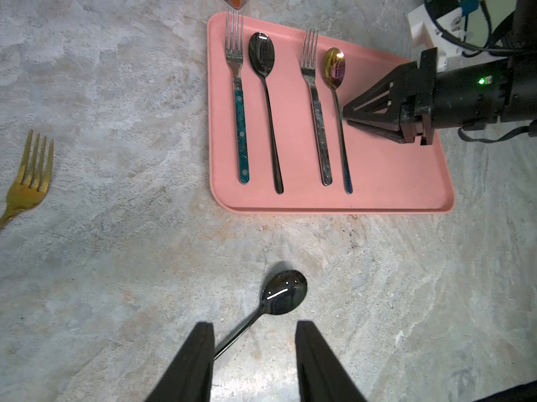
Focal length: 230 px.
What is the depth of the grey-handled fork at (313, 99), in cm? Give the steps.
True span ≈ 23.5 cm
Endpoints: (307, 29), (321, 181)
Apparent span = sqrt((321 - 307)^2 + (181 - 29)^2) = 153 px
Distance from the camera = focal length * true span / apparent span = 230 * 23.5 / 153 = 35.3 cm
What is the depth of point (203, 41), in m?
0.304
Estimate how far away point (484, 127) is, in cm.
24.1
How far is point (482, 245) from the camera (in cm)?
35.9
